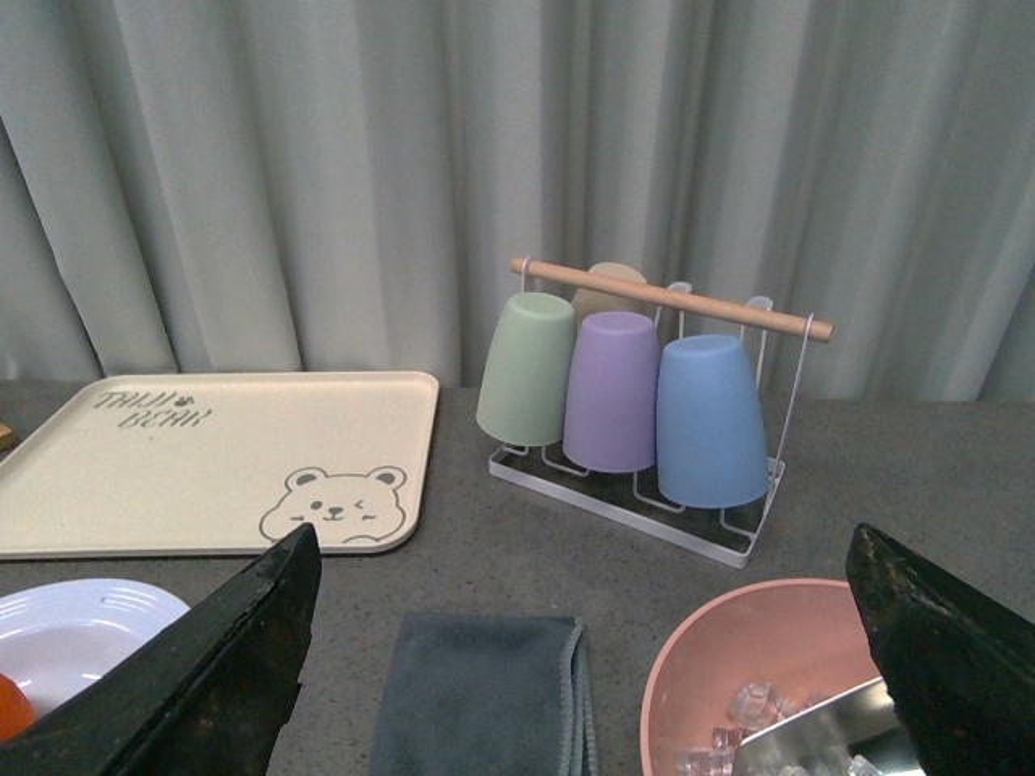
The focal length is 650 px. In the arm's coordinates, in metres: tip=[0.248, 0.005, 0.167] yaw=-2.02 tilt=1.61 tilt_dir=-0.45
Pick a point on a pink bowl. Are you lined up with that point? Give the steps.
Pink bowl: pixel (760, 681)
Where the gripper would land if lowered vertically: below the image
Offset right in the image ≈ 0.118 m
Offset up in the image ≈ 0.156 m
Image right, in the arm's axes = (cos(yaw), sin(yaw)) = (cos(-2.02), sin(-2.02)) = (-0.434, -0.901)
Image up, in the arm's axes = (-sin(yaw), cos(yaw)) = (0.901, -0.434)
Move = offset right · image right + offset up · image up = 0.118 · (-0.434, -0.901) + 0.156 · (0.901, -0.434) = (0.089, -0.174) m
Goal = tip + move = (0.248, 0.005) + (0.089, -0.174) = (0.337, -0.169) m
Length of the move = √(0.089² + (-0.174)²) = 0.195 m
Lined up (within 0.02 m)? 0.195 ≥ 0.02, so no
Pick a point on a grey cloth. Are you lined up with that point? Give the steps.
Grey cloth: pixel (482, 697)
Where the gripper would land if lowered vertically: below the image
Offset right in the image ≈ -0.034 m
Offset up in the image ≈ 0.170 m
Image right, in the arm's axes = (cos(yaw), sin(yaw)) = (cos(-2.02), sin(-2.02)) = (-0.434, -0.901)
Image up, in the arm's axes = (-sin(yaw), cos(yaw)) = (0.901, -0.434)
Move = offset right · image right + offset up · image up = -0.034 · (-0.434, -0.901) + 0.170 · (0.901, -0.434) = (0.168, -0.043) m
Goal = tip + move = (0.248, 0.005) + (0.168, -0.043) = (0.416, -0.038) m
Length of the move = √(0.168² + (-0.043)²) = 0.173 m
Lined up (within 0.02 m)? 0.173 ≥ 0.02, so no
